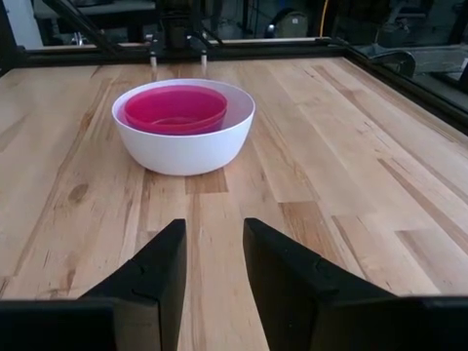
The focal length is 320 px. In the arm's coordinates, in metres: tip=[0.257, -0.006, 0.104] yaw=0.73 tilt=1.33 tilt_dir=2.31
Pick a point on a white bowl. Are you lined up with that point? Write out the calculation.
White bowl: at (183, 146)
Where the gripper would land if lowered straight down: below the image
Offset right in the image ≈ -0.019 m
Offset up in the image ≈ 0.194 m
Image right, in the arm's axes = (cos(yaw), sin(yaw)) = (cos(0.73), sin(0.73)) = (0.745, 0.667)
Image up, in the arm's axes = (-sin(yaw), cos(yaw)) = (-0.667, 0.745)
Move = offset right × image right + offset up × image up = -0.019 × (0.745, 0.667) + 0.194 × (-0.667, 0.745) = (-0.144, 0.132) m
New position = tip + move = (0.257, -0.006) + (-0.144, 0.132) = (0.113, 0.126) m
Distance to move = √((-0.144)² + 0.132²) = 0.195 m
Lined up (within 0.02 m)? 0.195 ≥ 0.02, so no
